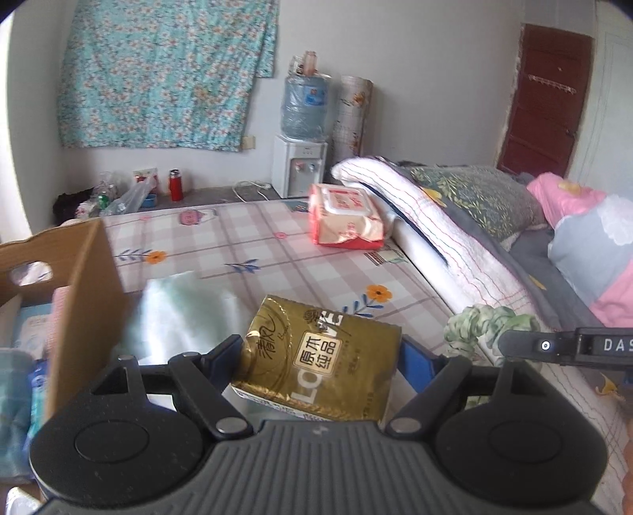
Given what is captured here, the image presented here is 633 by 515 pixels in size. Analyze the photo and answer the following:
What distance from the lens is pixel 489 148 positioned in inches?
91.70

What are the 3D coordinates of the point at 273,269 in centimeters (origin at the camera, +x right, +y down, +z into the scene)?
(-6.5, -0.4, 42.2)

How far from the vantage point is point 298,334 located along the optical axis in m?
0.132

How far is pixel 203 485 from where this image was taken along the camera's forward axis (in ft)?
0.132

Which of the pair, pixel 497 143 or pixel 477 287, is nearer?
pixel 477 287

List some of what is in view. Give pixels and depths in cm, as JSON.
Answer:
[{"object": "cardboard box", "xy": [85, 293], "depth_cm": 20.5}, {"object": "gold tissue pack", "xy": [317, 357], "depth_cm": 12.5}, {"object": "red wipes pack", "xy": [345, 216], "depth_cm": 46.1}]

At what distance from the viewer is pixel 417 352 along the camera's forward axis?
0.386ft

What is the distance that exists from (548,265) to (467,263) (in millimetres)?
261

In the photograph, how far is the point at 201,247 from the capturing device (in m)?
0.446

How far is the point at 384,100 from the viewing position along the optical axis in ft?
5.770

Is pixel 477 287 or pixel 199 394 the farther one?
pixel 477 287

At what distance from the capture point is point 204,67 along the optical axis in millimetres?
1300

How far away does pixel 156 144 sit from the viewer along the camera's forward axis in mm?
1452

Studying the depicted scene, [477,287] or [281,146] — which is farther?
[281,146]

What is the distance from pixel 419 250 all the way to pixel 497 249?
0.133 metres

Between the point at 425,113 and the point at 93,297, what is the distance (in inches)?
91.74

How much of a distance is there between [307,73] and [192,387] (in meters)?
1.733

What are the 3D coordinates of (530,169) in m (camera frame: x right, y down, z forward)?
(1.941, -0.939, 2.086)
